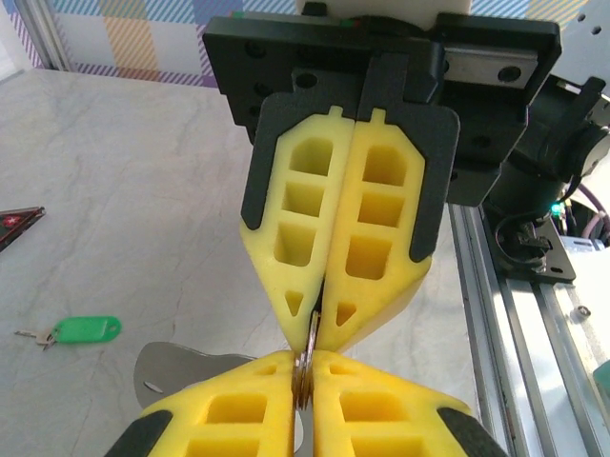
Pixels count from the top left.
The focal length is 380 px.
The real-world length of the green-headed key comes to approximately 5 cm.
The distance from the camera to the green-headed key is 29 cm.
